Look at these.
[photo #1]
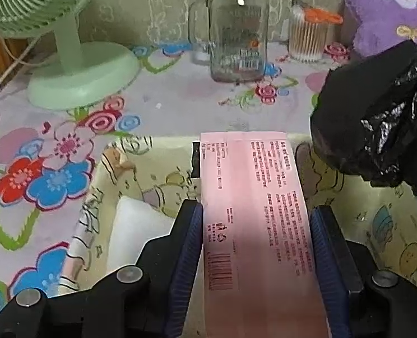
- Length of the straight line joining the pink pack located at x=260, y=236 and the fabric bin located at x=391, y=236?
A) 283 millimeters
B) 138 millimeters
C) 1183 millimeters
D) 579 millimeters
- B
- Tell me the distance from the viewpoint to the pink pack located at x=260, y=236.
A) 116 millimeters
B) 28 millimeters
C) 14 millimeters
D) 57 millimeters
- A
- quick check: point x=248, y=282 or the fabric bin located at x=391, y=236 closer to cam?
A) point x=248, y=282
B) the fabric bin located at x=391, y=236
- A
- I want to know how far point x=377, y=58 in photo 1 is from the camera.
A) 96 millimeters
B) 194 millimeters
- A
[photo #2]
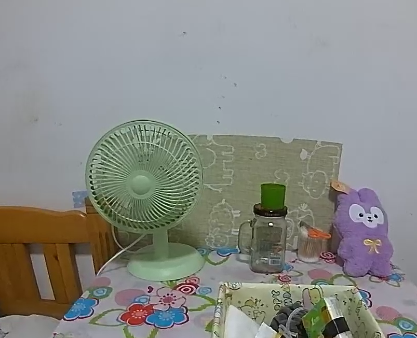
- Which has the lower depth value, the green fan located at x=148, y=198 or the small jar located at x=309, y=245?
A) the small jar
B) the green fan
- B
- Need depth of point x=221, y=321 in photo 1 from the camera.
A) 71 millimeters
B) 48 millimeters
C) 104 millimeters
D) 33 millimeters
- C
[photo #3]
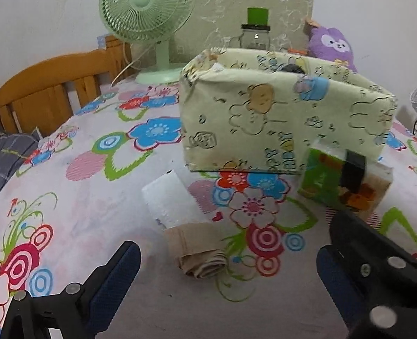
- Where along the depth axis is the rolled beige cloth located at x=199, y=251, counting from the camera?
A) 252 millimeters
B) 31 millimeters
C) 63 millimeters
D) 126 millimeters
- D
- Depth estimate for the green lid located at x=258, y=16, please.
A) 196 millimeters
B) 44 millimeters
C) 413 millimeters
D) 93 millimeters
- C
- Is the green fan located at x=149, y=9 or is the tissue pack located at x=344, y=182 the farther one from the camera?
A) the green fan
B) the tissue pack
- A
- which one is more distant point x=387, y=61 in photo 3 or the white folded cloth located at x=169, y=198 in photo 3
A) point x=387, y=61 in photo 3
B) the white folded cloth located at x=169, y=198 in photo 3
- A
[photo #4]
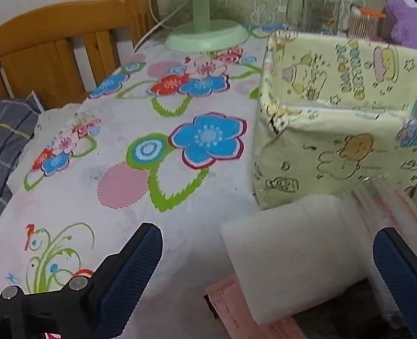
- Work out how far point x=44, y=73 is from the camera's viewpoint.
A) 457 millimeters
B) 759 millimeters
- B
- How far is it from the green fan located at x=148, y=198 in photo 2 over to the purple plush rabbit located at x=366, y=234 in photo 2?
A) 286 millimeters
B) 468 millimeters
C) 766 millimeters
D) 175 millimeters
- B
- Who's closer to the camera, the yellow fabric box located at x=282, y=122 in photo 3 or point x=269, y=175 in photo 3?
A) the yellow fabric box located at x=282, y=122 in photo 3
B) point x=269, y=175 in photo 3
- A
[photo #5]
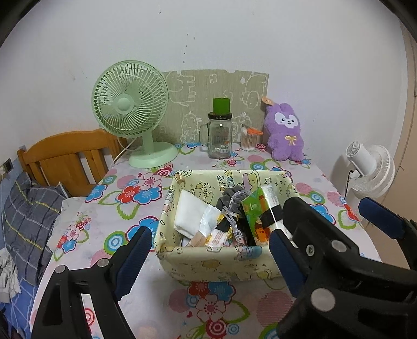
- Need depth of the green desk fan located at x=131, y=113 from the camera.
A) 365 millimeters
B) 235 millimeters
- A
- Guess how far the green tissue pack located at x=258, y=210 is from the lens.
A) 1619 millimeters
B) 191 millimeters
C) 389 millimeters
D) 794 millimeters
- B
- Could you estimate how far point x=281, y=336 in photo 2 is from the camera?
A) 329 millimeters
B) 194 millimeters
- A
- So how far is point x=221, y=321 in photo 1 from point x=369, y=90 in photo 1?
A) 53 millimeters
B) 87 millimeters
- B
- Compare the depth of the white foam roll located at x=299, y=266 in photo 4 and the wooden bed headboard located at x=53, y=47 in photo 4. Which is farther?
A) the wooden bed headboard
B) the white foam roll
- A
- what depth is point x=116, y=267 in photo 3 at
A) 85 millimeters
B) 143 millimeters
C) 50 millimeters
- A
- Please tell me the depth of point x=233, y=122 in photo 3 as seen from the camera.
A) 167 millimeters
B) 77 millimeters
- A
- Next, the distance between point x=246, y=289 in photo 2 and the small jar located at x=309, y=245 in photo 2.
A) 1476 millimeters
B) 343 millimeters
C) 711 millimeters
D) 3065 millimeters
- B
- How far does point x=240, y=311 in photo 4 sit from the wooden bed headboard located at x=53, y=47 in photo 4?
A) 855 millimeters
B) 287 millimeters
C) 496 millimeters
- A
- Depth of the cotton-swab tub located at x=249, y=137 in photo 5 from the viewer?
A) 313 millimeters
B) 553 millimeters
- B
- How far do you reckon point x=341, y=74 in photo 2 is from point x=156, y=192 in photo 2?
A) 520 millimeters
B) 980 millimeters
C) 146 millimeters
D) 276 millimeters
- A
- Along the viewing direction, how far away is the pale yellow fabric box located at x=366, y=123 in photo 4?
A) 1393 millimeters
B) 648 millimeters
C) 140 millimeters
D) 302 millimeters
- C
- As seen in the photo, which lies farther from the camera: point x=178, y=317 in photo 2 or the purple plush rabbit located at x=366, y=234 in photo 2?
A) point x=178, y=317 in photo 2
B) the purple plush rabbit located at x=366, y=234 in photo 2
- B
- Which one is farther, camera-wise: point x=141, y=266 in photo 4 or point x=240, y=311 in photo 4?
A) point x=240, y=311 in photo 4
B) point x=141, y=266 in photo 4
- A
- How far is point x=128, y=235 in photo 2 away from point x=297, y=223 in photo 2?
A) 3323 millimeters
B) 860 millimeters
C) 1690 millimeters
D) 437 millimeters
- D
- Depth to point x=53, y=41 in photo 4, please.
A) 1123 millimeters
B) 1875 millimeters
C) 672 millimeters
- C
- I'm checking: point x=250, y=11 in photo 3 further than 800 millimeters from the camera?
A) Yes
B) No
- B
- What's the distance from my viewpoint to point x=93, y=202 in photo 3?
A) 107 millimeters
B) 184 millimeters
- B
